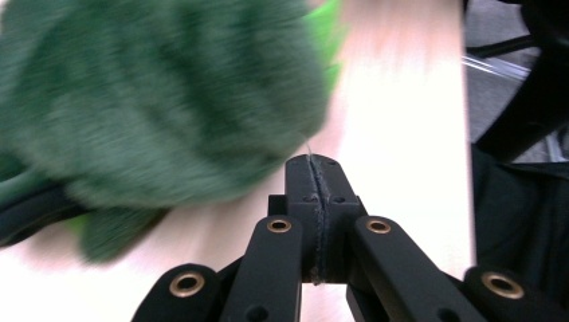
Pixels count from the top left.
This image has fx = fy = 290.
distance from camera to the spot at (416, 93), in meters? 0.200
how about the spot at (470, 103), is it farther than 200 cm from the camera No.
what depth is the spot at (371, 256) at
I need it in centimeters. 6.1
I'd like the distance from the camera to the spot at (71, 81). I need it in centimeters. 10.6
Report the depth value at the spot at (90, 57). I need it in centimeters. 10.5
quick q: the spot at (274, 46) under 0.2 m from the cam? Yes.
